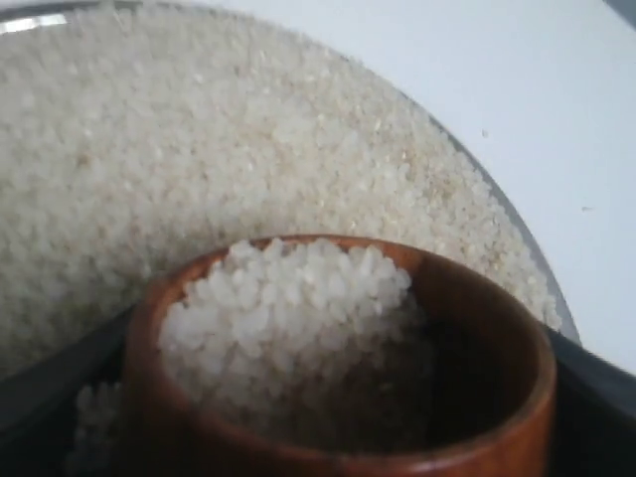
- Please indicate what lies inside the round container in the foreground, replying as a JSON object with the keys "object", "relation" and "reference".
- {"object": "white grains", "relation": "in", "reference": "brown cup"}
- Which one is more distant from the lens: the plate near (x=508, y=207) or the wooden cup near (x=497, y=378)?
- Farther: the plate
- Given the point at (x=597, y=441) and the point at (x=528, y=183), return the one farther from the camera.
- The point at (x=528, y=183), I'd say.
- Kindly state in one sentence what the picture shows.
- The picture shows a close view of a brown cup holding white grains in front of a round plate covered with more of the grains.
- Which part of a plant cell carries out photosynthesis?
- The chloroplast
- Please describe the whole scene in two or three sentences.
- A reddish-brown round cup, partly filled with small white grains, appears in the foreground. Behind it, a wide round plate or tray is covered with similar pale grains. The surface around it is white, and much of the picture is slightly blurred.
